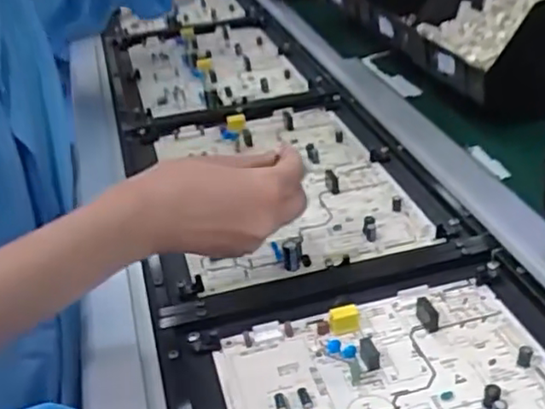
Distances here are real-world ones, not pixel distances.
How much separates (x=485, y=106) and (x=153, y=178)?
0.361m

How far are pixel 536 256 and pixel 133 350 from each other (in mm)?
295

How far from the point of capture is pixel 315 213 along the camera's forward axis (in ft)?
1.824

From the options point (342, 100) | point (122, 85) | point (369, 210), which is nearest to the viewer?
point (369, 210)

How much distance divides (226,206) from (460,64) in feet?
1.126

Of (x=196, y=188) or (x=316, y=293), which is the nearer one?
(x=196, y=188)

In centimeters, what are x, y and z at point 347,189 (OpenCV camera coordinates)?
(6.9, -1.3, 58.9)

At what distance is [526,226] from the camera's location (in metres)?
0.491

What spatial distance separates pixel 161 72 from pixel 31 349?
435 mm

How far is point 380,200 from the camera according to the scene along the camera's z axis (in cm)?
55.9

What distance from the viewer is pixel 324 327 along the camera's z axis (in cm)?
42.4

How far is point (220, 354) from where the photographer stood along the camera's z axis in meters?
0.420

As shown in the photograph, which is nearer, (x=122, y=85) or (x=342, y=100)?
(x=342, y=100)

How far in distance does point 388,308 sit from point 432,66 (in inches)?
12.98

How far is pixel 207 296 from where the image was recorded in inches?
18.64

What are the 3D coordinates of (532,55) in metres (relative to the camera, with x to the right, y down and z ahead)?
(0.232, -0.131, 0.582)

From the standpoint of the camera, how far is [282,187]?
441mm

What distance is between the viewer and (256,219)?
16.02 inches

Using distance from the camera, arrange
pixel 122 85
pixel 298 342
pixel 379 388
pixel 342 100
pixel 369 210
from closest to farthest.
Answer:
pixel 379 388
pixel 298 342
pixel 369 210
pixel 342 100
pixel 122 85

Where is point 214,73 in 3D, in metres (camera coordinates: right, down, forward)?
(-0.073, -0.164, 0.845)

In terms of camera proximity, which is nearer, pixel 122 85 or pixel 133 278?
pixel 133 278

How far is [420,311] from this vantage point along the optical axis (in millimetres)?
435

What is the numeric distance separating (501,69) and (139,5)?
1.609 ft
